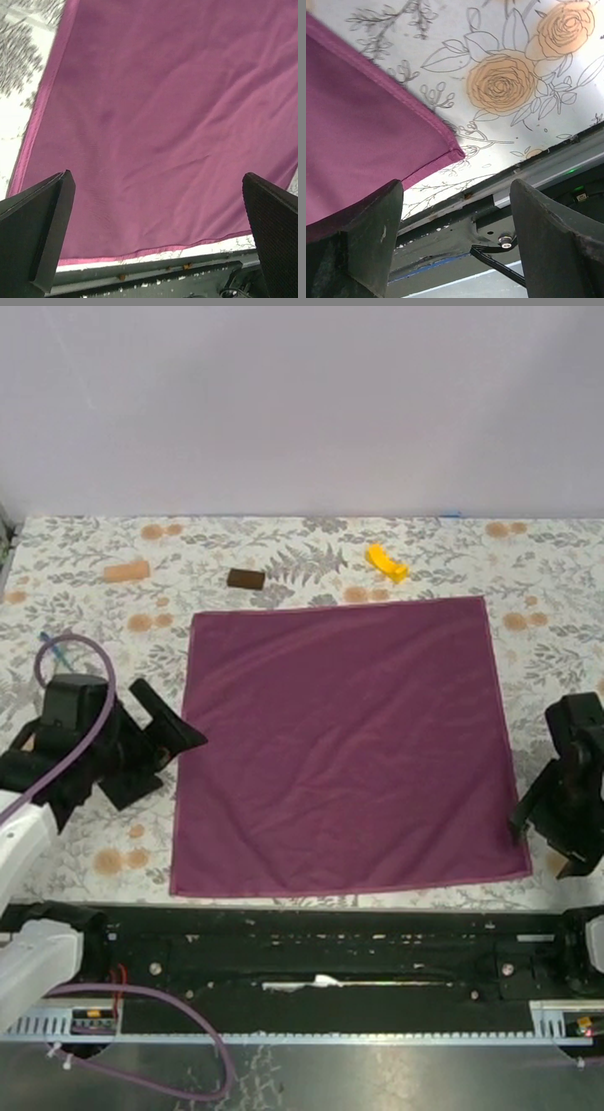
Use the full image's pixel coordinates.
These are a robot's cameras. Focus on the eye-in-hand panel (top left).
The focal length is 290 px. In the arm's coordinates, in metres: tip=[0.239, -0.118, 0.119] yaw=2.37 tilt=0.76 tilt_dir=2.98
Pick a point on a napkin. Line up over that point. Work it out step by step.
Napkin: pixel (197, 93)
Spot straight below the gripper: (69, 110)
Offset right in the picture ≈ 0.137 m
Offset up in the picture ≈ -0.013 m (measured in the arm's xy plane; from this camera angle, the point appears above the landing spot)
Picture right, in the arm's axes = (cos(yaw), sin(yaw)) = (cos(2.37), sin(2.37)) = (-0.717, 0.697)
Picture up, in the arm's axes = (-sin(yaw), cos(yaw)) = (-0.697, -0.717)
Move = offset right × picture right + offset up × picture up = 0.137 × (-0.717, 0.697) + (-0.013) × (-0.697, -0.717) = (-0.089, 0.105) m
Target = tip + move = (0.239, -0.118) + (-0.089, 0.105) = (0.150, -0.013) m
Length of the move = √((-0.089)² + 0.105²) = 0.138 m
Lined up before moving (within 0.02 m)? 0.138 ≥ 0.02, so no
